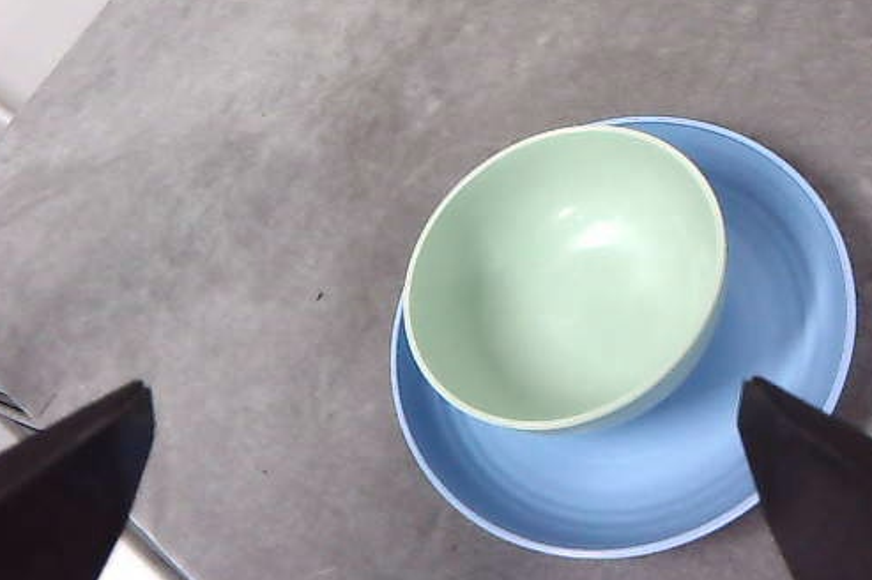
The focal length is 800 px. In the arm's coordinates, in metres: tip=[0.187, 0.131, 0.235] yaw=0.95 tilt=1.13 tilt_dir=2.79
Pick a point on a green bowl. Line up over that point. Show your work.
Green bowl: at (563, 285)
Going straight down, the gripper lands: below the image
Offset right in the image ≈ -0.049 m
Offset up in the image ≈ 0.156 m
Image right, in the arm's axes = (cos(yaw), sin(yaw)) = (cos(0.95), sin(0.95)) = (0.582, 0.813)
Image up, in the arm's axes = (-sin(yaw), cos(yaw)) = (-0.813, 0.582)
Move = offset right × image right + offset up × image up = -0.049 × (0.582, 0.813) + 0.156 × (-0.813, 0.582) = (-0.155, 0.051) m
New position = tip + move = (0.187, 0.131) + (-0.155, 0.051) = (0.032, 0.182) m
Length of the move = √((-0.155)² + 0.051²) = 0.163 m
Lined up before moving (within 0.02 m)? 0.163 ≥ 0.02, so no
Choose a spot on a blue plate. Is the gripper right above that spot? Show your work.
Blue plate: at (646, 485)
Going straight down, the gripper lands: below the image
Offset right in the image ≈ -0.027 m
Offset up in the image ≈ 0.060 m
Image right, in the arm's axes = (cos(yaw), sin(yaw)) = (cos(0.95), sin(0.95)) = (0.582, 0.813)
Image up, in the arm's axes = (-sin(yaw), cos(yaw)) = (-0.813, 0.582)
Move = offset right × image right + offset up × image up = -0.027 × (0.582, 0.813) + 0.060 × (-0.813, 0.582) = (-0.064, 0.013) m
New position = tip + move = (0.187, 0.131) + (-0.064, 0.013) = (0.123, 0.144) m
Length of the move = √((-0.064)² + 0.013²) = 0.065 m
Lined up (within 0.02 m)? 0.065 ≥ 0.02, so no
